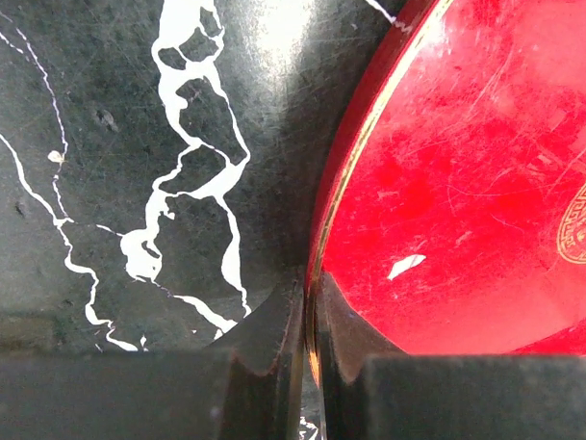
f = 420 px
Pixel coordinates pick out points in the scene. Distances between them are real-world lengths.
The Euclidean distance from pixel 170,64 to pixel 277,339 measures 6.7 centimeters.
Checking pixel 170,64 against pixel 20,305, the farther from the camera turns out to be pixel 20,305.
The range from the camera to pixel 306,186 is 12.9 centimeters.
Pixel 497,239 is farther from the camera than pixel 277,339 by 7.6 centimeters.
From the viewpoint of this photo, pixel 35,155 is 10.4 centimeters away.
